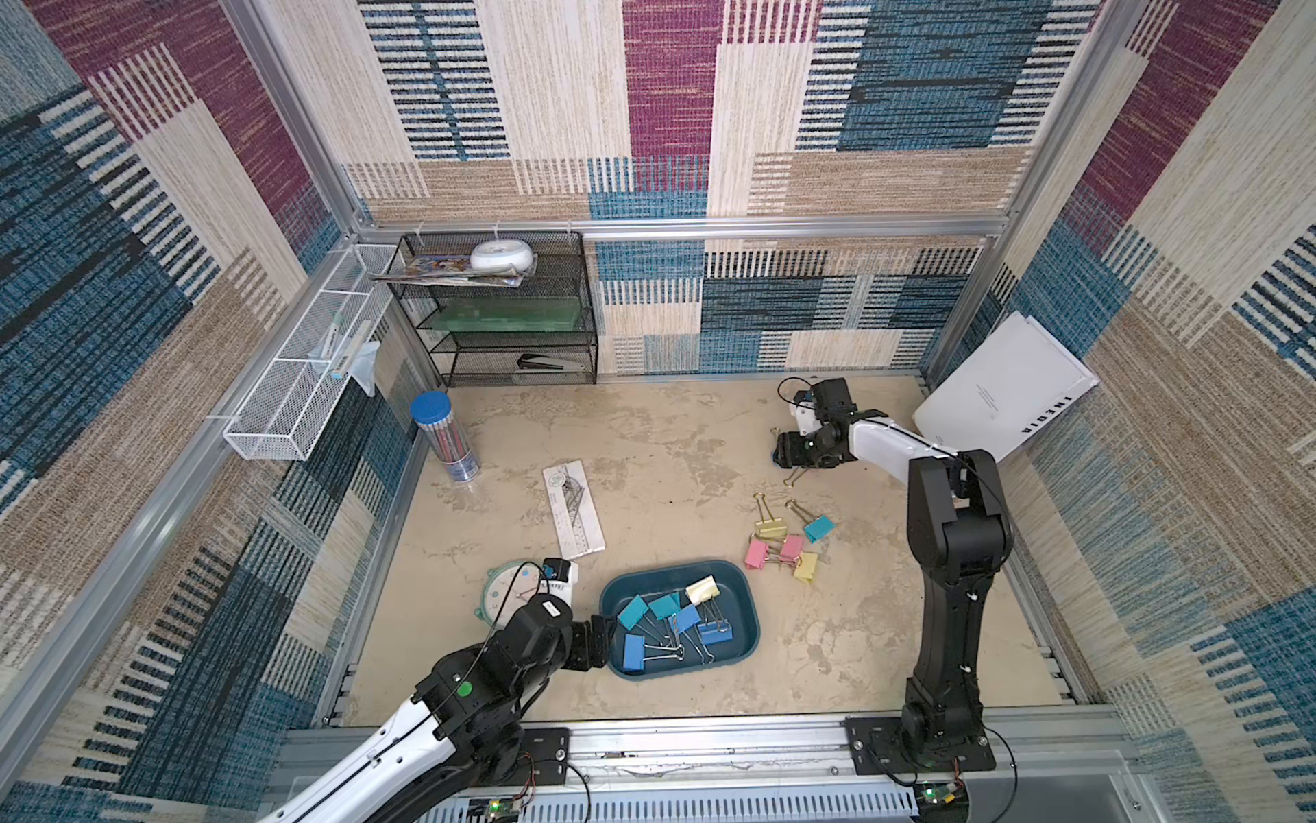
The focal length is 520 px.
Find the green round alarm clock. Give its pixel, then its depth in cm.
(505, 586), 89.1 cm
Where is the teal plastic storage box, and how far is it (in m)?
(665, 618), 0.857 m
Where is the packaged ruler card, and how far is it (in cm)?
(580, 533), 97.2 cm
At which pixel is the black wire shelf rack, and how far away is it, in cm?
(494, 308), 105.9 cm
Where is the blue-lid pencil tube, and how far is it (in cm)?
(433, 411), 91.5 cm
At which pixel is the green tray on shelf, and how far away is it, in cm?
(547, 313), 107.9 cm
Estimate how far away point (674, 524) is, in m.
0.993
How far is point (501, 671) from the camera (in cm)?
58.8
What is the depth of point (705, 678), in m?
0.821
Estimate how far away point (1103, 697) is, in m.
0.806
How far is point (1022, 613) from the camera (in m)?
0.889
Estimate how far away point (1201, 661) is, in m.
0.652
